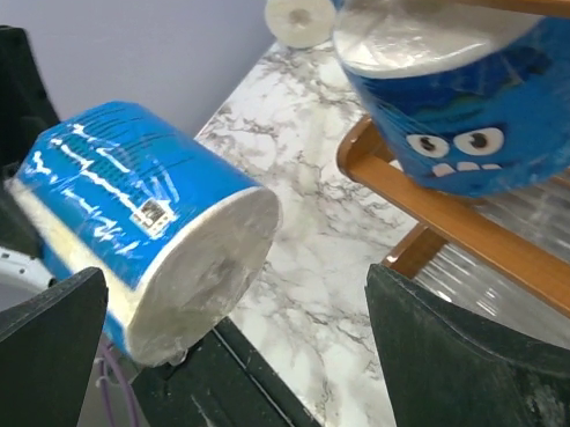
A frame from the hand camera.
At what distance from the camera does the blue-wrapped cylindrical paper towel roll @ (479, 95) appear?

195 millimeters

The blue-wrapped cylindrical paper towel roll @ (479, 95), relative to the gripper: left side or right side?

right

